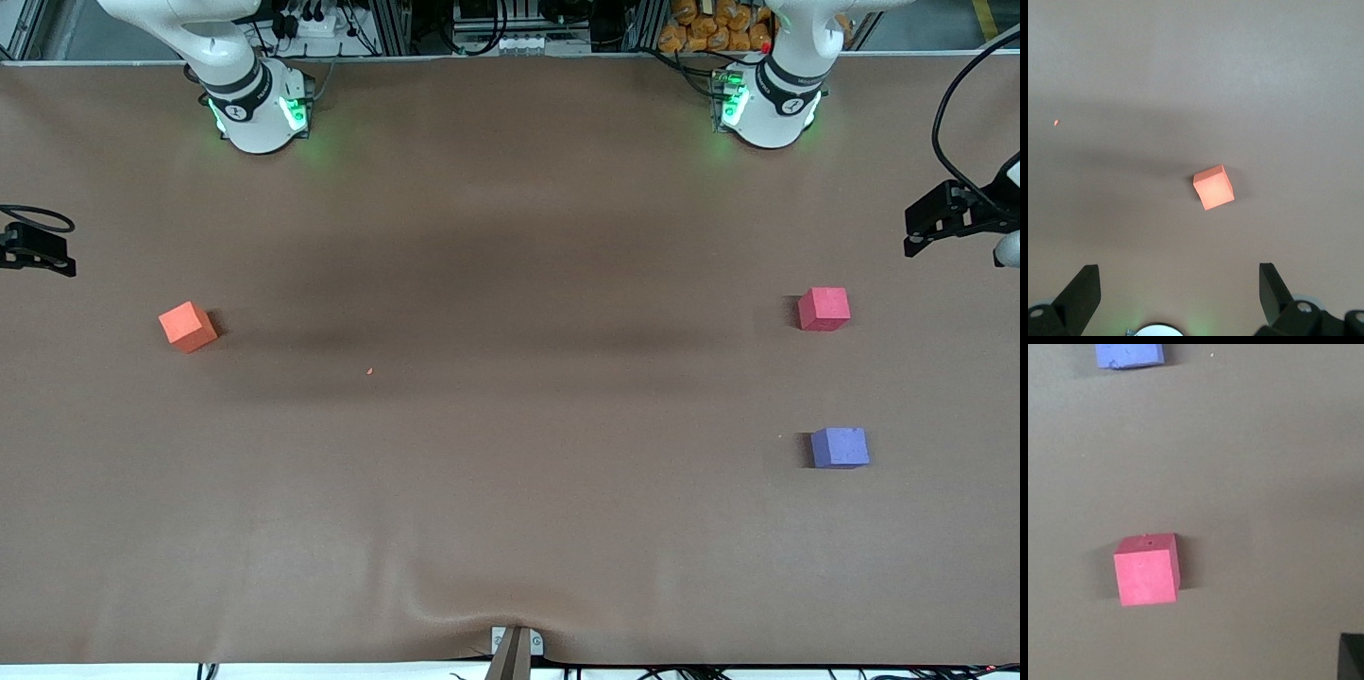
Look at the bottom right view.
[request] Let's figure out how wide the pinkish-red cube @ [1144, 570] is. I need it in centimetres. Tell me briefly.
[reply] 6.8cm
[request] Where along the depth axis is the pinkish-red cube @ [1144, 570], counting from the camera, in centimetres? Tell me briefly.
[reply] Its depth is about 56.7cm.
